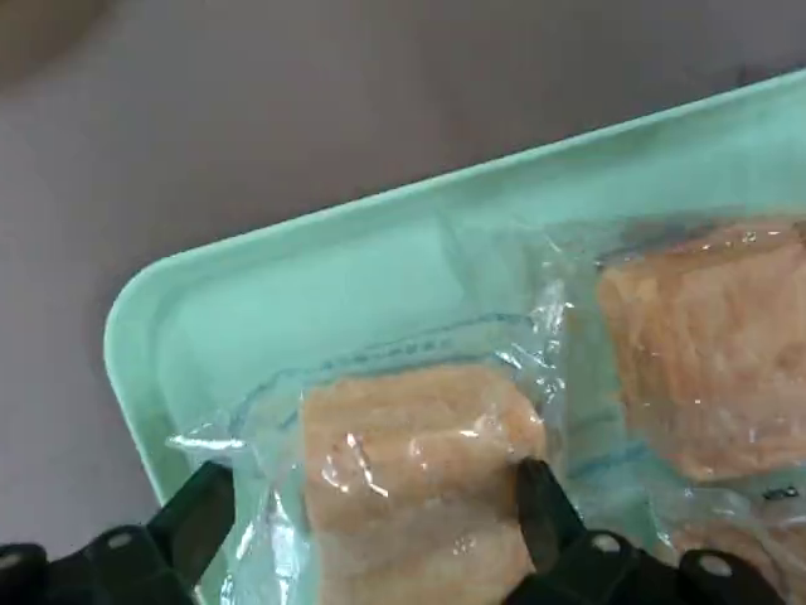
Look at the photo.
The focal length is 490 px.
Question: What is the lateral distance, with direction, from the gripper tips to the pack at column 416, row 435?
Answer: right by 0.5 inches

